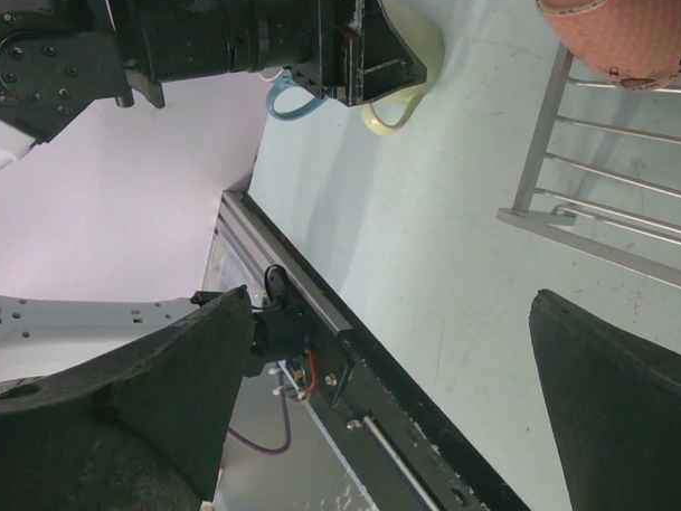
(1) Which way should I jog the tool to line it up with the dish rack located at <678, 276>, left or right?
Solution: right
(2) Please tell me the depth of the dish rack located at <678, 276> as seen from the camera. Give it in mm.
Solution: 218 millimeters
